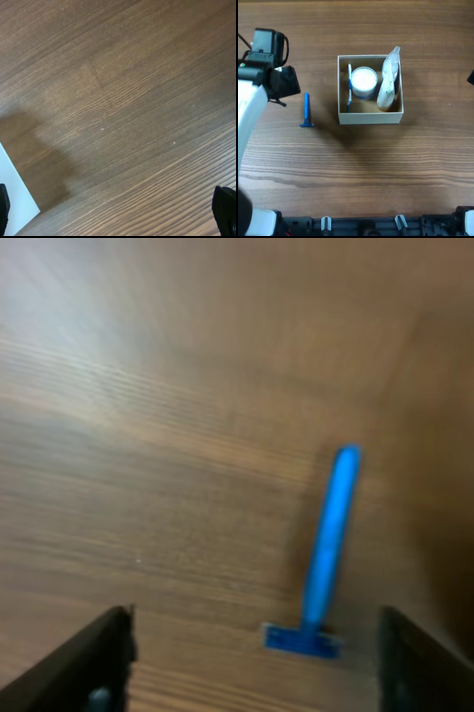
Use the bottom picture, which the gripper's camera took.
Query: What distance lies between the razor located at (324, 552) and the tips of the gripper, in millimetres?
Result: ~139 millimetres
